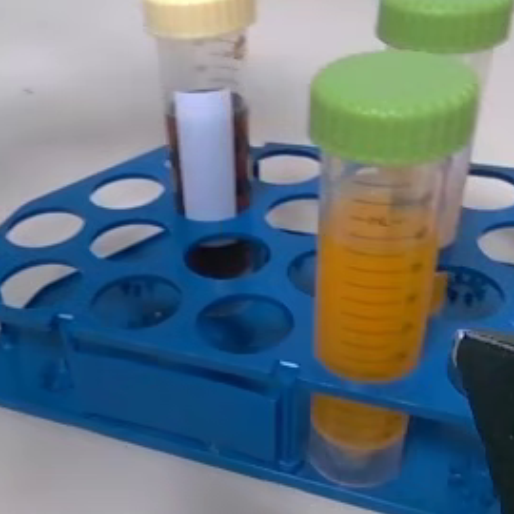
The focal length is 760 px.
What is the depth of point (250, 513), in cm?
21.4
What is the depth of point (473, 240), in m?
0.228
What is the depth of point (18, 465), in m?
0.236
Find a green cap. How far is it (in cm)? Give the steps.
Pixel: (438, 10)
Edge pixels: (379, 12), (511, 12)
Apparent span = 511 − 379 = 132 px
Actual span ≈ 3.2 cm
Depth = focal length × actual span ÷ apparent span = 760 × 3.2 ÷ 132 = 18.4 cm
